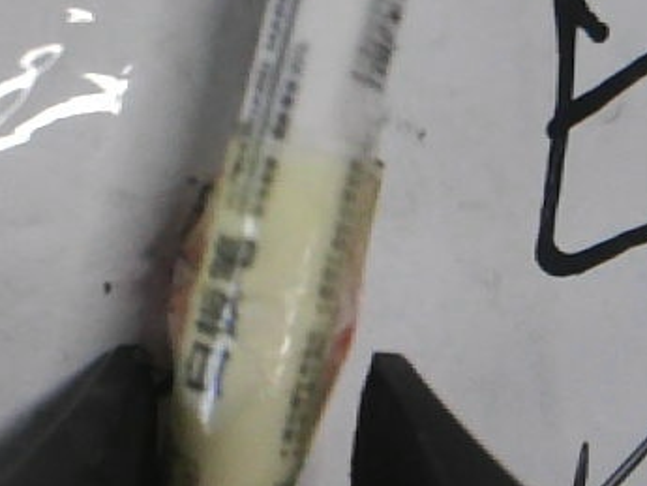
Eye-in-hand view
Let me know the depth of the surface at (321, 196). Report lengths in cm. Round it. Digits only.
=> 10
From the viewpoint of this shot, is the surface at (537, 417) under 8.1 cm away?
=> no
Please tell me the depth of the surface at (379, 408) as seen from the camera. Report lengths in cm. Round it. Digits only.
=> 10
